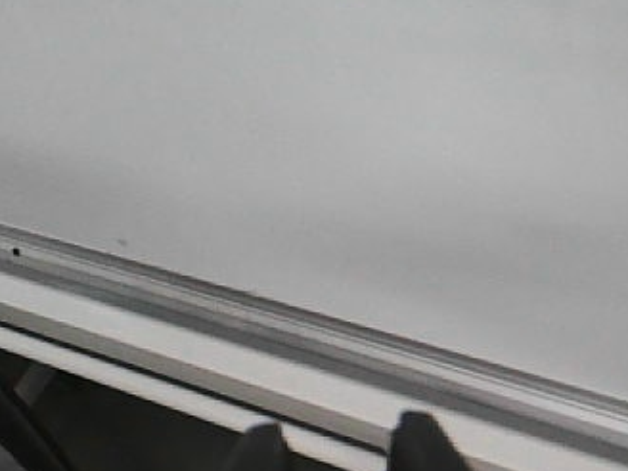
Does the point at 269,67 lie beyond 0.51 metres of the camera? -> no
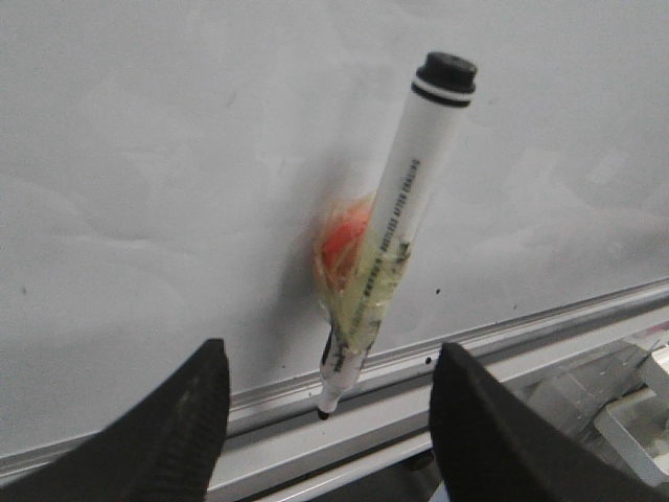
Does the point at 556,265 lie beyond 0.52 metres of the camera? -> no
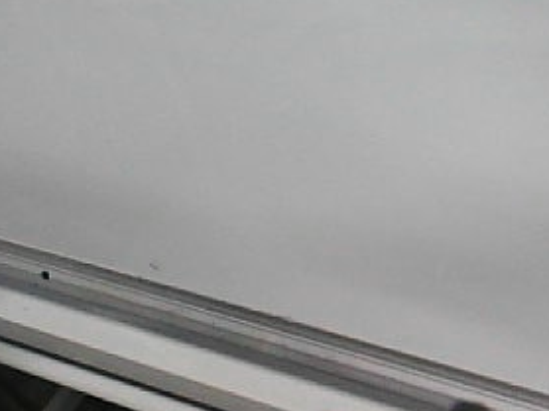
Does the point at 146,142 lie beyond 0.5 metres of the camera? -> no
